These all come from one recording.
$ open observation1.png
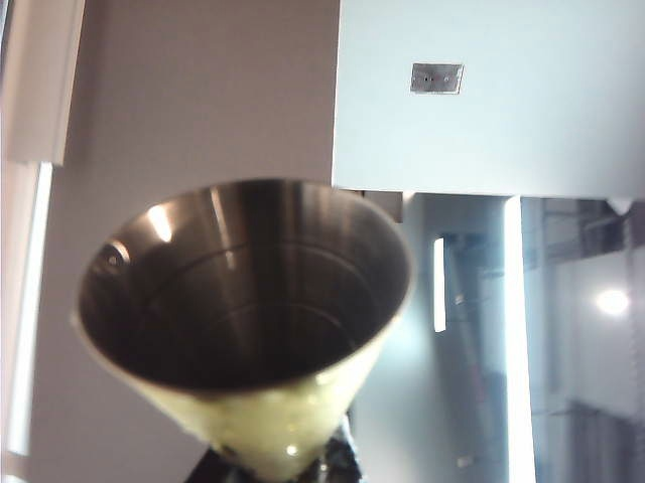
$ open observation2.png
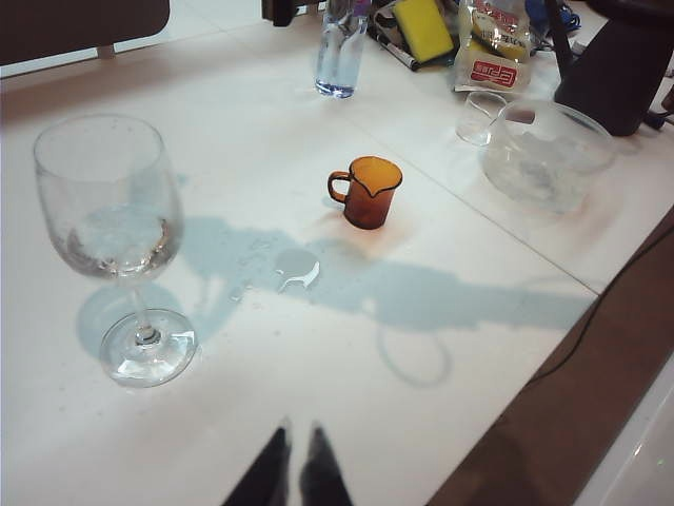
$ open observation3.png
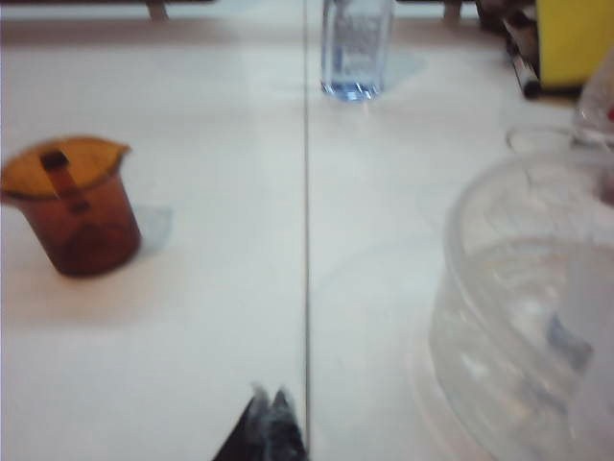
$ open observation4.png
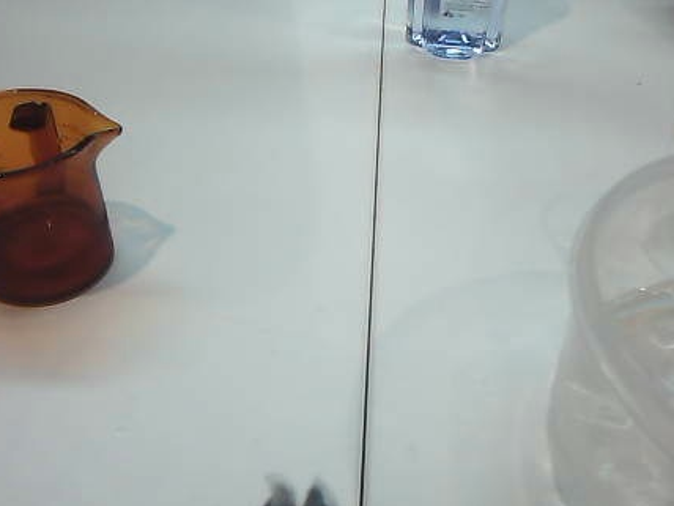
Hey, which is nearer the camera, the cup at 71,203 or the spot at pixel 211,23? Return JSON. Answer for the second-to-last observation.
{"result": "cup at 71,203"}
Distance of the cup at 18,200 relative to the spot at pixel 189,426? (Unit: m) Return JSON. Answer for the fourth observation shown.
{"result_m": 0.09}
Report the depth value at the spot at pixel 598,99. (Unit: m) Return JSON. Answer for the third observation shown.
{"result_m": 0.31}
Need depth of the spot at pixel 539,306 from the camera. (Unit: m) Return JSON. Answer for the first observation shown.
{"result_m": 3.38}
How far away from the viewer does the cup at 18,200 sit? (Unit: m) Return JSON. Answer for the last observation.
{"result_m": 0.24}
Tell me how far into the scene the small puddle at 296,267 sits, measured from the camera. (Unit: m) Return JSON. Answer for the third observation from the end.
{"result_m": 0.48}
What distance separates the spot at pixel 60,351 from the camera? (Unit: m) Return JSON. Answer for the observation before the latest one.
{"result_m": 0.21}
